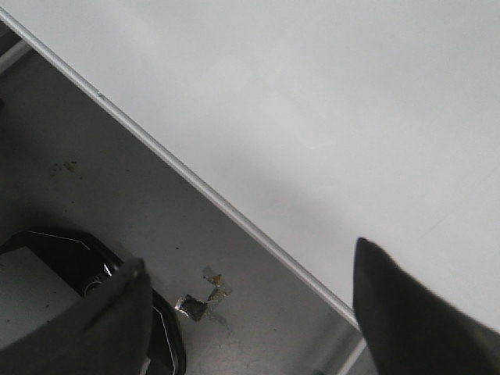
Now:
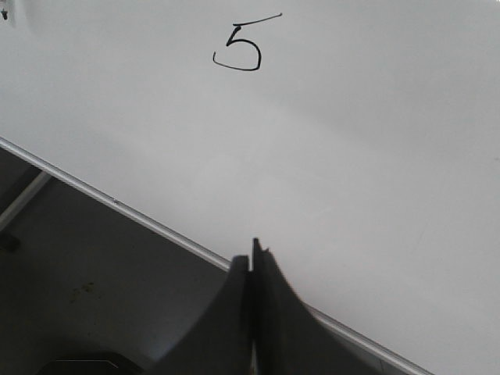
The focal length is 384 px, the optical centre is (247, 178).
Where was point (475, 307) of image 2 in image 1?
[469, 305]
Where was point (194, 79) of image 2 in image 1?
out of view
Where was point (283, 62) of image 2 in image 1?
out of view
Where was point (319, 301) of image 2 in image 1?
[303, 254]
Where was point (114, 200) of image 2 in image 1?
[98, 93]
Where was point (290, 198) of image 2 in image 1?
[300, 143]
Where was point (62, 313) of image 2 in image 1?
[41, 186]
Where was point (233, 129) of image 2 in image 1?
[251, 42]
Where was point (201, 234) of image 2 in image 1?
[190, 155]
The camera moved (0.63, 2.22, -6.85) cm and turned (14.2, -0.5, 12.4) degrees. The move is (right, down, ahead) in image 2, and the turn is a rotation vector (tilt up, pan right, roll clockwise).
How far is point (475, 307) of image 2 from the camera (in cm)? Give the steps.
Match in image 1: (469, 305)
Lens distortion: small
Without the rotation = (469, 305) rotated by (-14.2, 0.5, -12.4) degrees = (533, 362)
Parallax in x = 533 − 475 = 58 px
Pixels from centre = 533 − 247 = 286 px
Depth = (focal length × move right − pixels from centre × move ahead) ÷ parallax = (384 × 0.63 − 286 × (-6.85)) ÷ 58 = (241.92 − (-1959.1)) ÷ 58 = 2201.02 ÷ 58 = 37.9 cm
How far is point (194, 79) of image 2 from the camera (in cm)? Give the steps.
Match in image 1: out of view, so can't triangulate
Depth ≈ 40.4 cm
